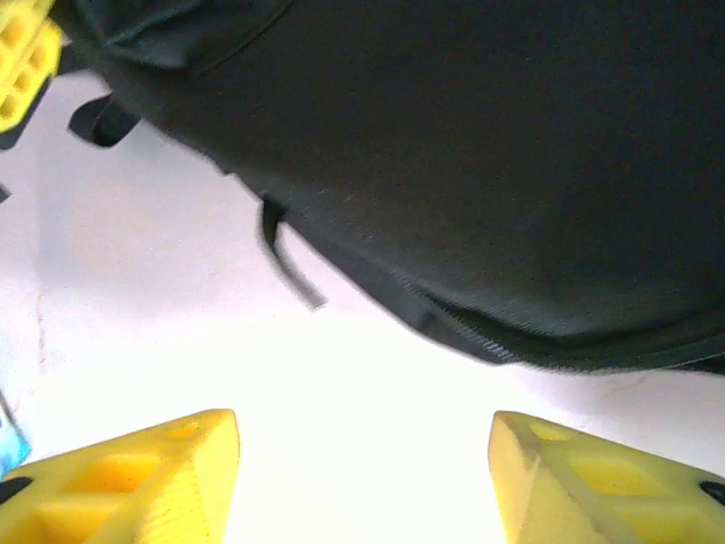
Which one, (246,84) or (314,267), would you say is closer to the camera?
(246,84)

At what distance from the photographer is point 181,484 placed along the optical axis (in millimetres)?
67

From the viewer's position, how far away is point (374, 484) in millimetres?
267

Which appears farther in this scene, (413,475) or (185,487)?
(413,475)

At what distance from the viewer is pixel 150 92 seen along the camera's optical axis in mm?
154

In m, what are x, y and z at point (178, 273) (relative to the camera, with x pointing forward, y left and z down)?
(0.333, 0.137, 0.001)

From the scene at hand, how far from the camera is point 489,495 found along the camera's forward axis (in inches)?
9.26

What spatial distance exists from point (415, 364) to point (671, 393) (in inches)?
4.66

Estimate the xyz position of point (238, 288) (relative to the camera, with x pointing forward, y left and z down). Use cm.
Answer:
(30.7, 8.5, 1.1)

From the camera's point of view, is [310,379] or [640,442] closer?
[640,442]

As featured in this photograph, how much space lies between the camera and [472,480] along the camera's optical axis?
23.9 cm

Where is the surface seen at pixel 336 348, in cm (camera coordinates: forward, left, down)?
(27.3, 1.6, 4.6)

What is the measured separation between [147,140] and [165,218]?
0.208ft

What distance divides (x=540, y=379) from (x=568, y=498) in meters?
0.172

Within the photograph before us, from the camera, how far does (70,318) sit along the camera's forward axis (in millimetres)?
400

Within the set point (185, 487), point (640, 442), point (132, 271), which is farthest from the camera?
point (132, 271)

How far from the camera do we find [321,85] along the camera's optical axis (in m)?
0.154

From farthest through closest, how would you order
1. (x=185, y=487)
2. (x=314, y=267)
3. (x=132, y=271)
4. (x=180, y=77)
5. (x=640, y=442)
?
(x=132, y=271), (x=314, y=267), (x=640, y=442), (x=180, y=77), (x=185, y=487)

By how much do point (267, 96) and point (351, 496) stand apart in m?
0.232

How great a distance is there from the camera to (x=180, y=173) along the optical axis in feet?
1.071

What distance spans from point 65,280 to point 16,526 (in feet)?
1.357

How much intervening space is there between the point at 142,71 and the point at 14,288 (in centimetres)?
40.8

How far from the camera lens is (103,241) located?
0.372 m
